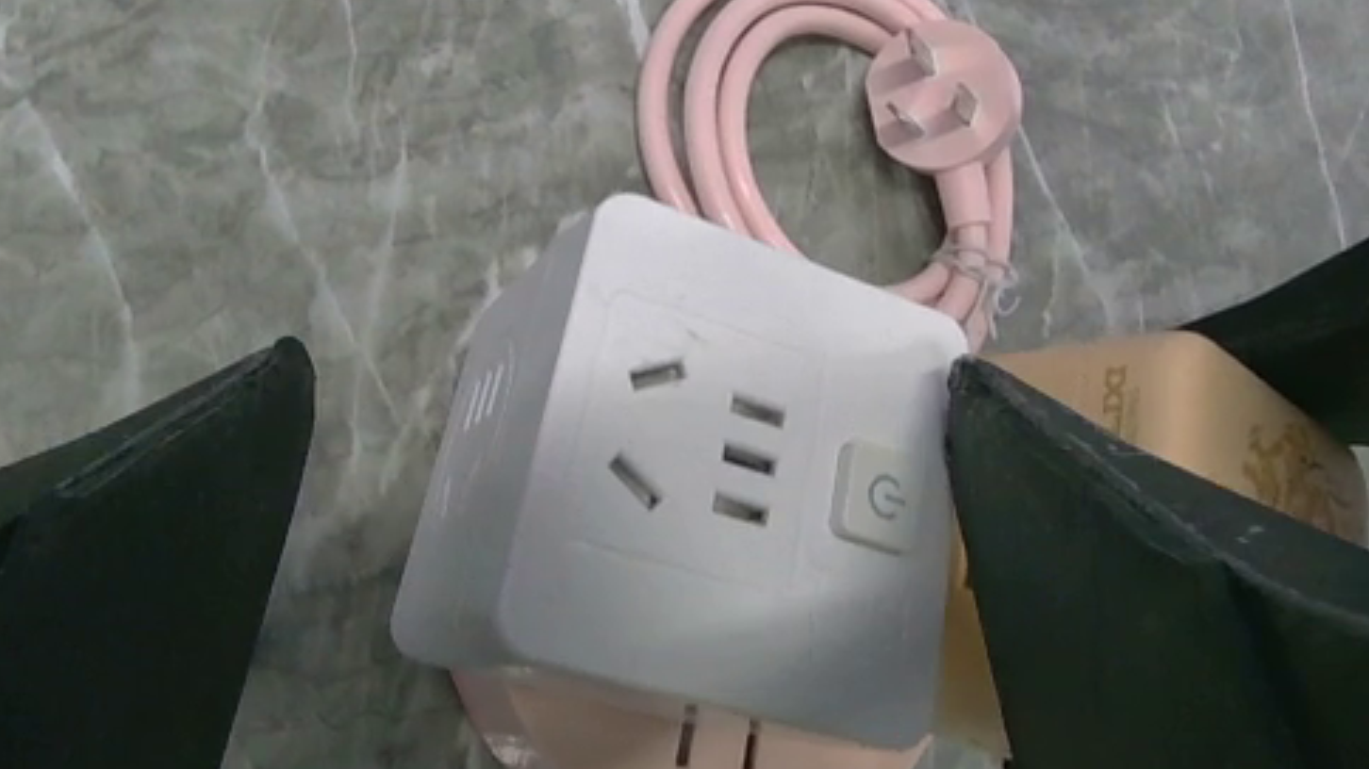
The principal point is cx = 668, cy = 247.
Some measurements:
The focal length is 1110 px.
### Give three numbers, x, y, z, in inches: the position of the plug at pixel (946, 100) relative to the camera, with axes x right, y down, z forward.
(2.6, -1.4, 10.4)

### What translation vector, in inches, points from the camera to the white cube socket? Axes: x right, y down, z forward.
(0.1, 1.2, 5.2)

